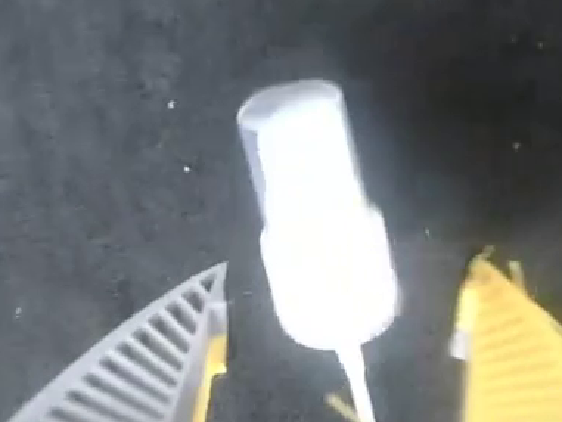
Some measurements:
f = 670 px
* **measured depth of the surface at (x=27, y=297):** 13.8 centimeters.
* **depth reading for the surface at (x=96, y=22):** 10.9 centimeters.
* **the surface at (x=267, y=102) depth estimate:** 11.3 centimeters.
* **nearest pick (the surface at (x=236, y=158), the surface at (x=309, y=360)):** The surface at (x=236, y=158).
* **the surface at (x=404, y=207) camera range:** 13.0 centimeters.
* **the surface at (x=328, y=115) depth estimate:** 11.1 centimeters.
* **3D dist the surface at (x=404, y=207) to the surface at (x=309, y=360):** 4.4 centimeters.
